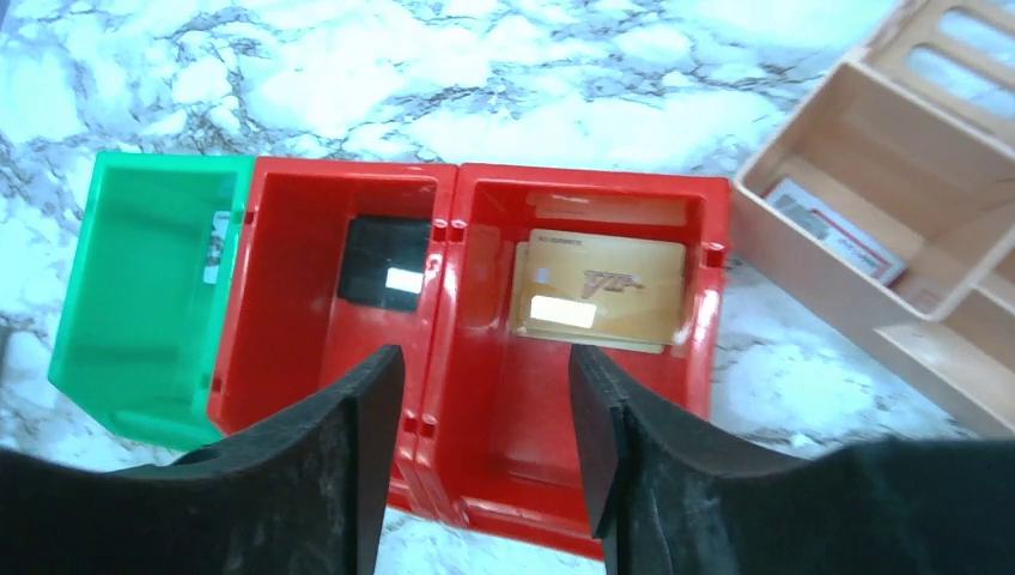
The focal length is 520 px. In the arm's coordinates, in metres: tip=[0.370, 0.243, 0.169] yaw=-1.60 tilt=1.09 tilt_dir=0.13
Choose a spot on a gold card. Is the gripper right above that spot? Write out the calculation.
Gold card: at (601, 280)
Going straight down, the gripper lands at: (576, 371)
Offset right in the picture ~ 0.018 m
Offset up in the picture ~ 0.049 m
Picture right, in the arm's axes = (cos(yaw), sin(yaw)) = (cos(-1.60), sin(-1.60)) = (-0.029, -1.000)
Picture up, in the arm's axes = (-sin(yaw), cos(yaw)) = (1.000, -0.029)
Move = offset right * picture right + offset up * picture up = 0.018 * (-0.029, -1.000) + 0.049 * (1.000, -0.029) = (0.048, -0.019) m
Target = tip + move = (0.370, 0.243) + (0.048, -0.019) = (0.418, 0.224) m
Distance to move = sqrt(0.048**2 + (-0.019)**2) = 0.052 m
Lined up (within 0.02 m)? 0.052 >= 0.02, so no
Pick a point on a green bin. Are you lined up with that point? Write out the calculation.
Green bin: at (135, 350)
Going straight down, the gripper lands at: (576, 371)
Offset right in the picture ~ -0.286 m
Offset up in the picture ~ 0.017 m
Picture right, in the arm's axes = (cos(yaw), sin(yaw)) = (cos(-1.60), sin(-1.60)) = (-0.029, -1.000)
Picture up, in the arm's axes = (-sin(yaw), cos(yaw)) = (1.000, -0.029)
Move = offset right * picture right + offset up * picture up = -0.286 * (-0.029, -1.000) + 0.017 * (1.000, -0.029) = (0.025, 0.286) m
Target = tip + move = (0.370, 0.243) + (0.025, 0.286) = (0.395, 0.529) m
Distance to move = sqrt(0.025**2 + 0.286**2) = 0.287 m
Lined up (within 0.02 m)? 0.287 >= 0.02, so no
